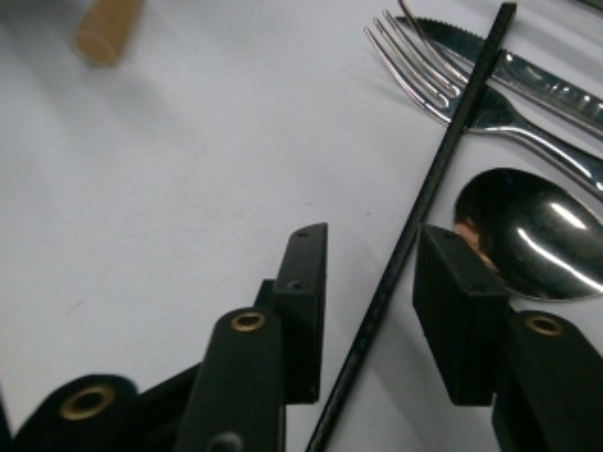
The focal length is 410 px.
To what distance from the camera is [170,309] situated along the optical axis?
14.0cm

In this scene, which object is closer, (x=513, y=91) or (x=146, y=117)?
(x=513, y=91)

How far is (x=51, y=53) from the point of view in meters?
0.224

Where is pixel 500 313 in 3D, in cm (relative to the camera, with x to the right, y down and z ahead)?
(3.4, 1.5, 6.8)

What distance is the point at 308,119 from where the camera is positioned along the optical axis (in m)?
0.166

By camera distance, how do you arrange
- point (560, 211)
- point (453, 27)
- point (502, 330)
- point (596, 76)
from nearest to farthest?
point (502, 330) < point (560, 211) < point (596, 76) < point (453, 27)

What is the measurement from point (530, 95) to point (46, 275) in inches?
7.56

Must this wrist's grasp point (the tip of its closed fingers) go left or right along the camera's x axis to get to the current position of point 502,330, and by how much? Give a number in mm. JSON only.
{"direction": "right", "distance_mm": 18}

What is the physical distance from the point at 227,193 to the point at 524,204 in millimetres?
103

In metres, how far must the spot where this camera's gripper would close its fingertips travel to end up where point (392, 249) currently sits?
0.025

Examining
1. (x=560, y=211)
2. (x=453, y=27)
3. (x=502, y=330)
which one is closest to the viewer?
(x=502, y=330)

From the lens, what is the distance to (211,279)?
0.142 metres

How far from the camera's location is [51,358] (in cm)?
14.2

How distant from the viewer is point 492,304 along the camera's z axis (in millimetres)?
68

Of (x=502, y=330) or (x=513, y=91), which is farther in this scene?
(x=513, y=91)

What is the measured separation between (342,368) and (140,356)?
0.066 meters

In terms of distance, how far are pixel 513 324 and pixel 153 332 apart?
0.368ft

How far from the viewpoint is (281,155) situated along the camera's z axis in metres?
0.161

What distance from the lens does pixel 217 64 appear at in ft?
0.633

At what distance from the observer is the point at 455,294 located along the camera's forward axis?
7.4cm

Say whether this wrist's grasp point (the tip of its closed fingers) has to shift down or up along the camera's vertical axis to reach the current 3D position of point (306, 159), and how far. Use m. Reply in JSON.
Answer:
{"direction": "up", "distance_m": 0.034}

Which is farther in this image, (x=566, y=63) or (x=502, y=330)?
(x=566, y=63)

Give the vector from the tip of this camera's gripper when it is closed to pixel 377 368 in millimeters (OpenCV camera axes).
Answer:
(5, 33, 6)

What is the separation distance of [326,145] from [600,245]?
9.7 cm

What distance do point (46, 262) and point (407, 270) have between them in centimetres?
13.4

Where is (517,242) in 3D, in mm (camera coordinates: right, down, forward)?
(64, 5, 116)

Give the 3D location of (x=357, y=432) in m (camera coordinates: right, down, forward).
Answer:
(0.015, 0.057, 0.111)
